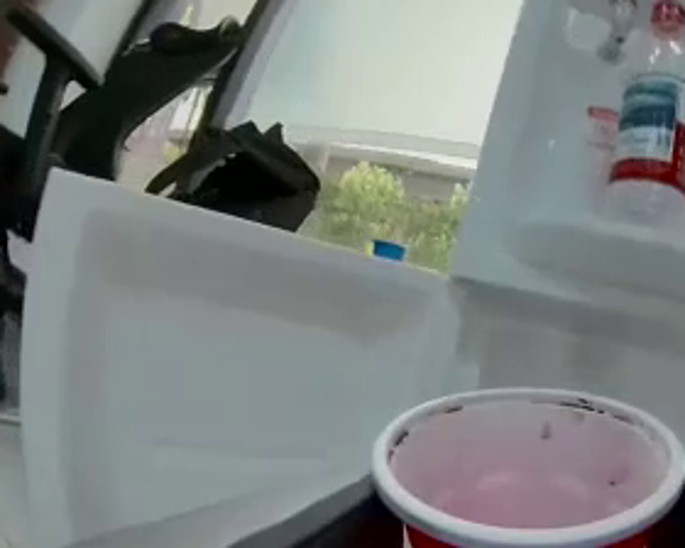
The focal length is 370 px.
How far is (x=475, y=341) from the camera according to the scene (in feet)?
0.97

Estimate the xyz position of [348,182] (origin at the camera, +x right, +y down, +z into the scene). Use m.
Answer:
(0.010, -0.273, 1.148)

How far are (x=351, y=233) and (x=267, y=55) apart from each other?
0.77m

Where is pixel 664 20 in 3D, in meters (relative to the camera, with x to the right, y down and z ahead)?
(0.246, -0.234, 0.200)

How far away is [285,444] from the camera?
299 millimetres

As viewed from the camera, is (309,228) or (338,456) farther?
(309,228)

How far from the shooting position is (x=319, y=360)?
29.2cm

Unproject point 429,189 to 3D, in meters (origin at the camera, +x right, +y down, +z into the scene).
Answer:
(0.232, -0.241, 1.030)

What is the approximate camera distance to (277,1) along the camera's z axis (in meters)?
1.31

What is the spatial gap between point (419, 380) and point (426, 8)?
1.26m

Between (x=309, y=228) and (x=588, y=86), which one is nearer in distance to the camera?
(x=588, y=86)

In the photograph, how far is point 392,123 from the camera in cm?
108.7

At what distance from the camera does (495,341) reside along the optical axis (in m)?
0.29

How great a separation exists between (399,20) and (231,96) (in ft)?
2.01

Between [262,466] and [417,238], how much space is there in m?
0.82

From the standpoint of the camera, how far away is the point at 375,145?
110.8cm

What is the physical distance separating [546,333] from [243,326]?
23.5 centimetres

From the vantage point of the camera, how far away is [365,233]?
1109 mm

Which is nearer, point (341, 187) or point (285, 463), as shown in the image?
point (285, 463)

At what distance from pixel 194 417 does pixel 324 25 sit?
1.38m

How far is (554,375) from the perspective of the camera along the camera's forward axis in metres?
0.27
